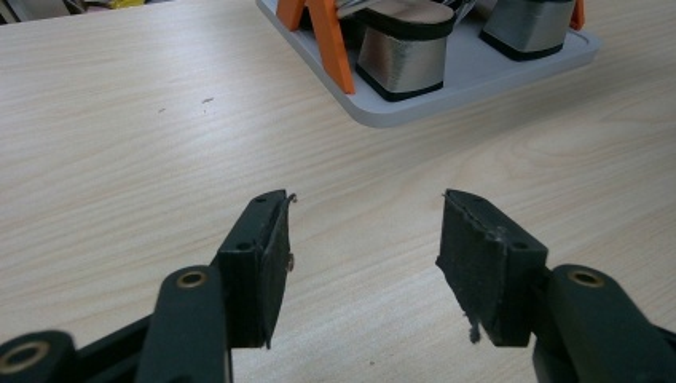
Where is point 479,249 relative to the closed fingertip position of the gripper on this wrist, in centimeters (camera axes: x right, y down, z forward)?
(2.4, 0.6, -3.2)

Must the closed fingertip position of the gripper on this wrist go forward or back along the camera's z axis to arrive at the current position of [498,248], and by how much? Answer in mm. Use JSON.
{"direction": "back", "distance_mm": 40}

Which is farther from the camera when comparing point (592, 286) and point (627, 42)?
point (627, 42)

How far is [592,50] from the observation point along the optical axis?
28.7cm

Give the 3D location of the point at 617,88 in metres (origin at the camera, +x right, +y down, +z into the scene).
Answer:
(0.227, -0.084, 0.278)

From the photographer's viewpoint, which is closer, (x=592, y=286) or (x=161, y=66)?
(x=592, y=286)

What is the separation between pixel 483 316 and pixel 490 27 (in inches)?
11.04

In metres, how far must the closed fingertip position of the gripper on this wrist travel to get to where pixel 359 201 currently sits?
0.08

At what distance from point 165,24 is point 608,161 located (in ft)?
1.29

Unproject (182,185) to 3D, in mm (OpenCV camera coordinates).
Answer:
(-91, -3, 202)

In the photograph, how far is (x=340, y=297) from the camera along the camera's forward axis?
0.522 ft

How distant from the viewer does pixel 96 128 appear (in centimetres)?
23.4

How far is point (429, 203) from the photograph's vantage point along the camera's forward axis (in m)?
0.20

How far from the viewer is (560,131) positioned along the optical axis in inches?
9.52

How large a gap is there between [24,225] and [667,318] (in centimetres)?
31.9

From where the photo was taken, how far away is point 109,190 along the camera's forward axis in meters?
0.20

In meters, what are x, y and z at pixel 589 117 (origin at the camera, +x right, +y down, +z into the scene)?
(0.186, -0.055, 0.253)

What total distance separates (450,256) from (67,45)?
0.38 m

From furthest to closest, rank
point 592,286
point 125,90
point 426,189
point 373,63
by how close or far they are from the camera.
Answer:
point 125,90
point 373,63
point 426,189
point 592,286

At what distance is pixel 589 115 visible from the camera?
0.25m

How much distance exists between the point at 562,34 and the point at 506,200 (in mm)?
167

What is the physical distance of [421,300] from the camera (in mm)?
159

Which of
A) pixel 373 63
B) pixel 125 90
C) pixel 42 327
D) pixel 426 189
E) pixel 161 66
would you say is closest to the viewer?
pixel 42 327

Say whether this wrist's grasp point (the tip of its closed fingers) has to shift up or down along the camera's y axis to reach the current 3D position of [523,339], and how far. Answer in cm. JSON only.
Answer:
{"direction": "down", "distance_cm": 2.4}

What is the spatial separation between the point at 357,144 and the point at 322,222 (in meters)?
0.07

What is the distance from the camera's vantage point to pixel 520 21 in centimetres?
26.2
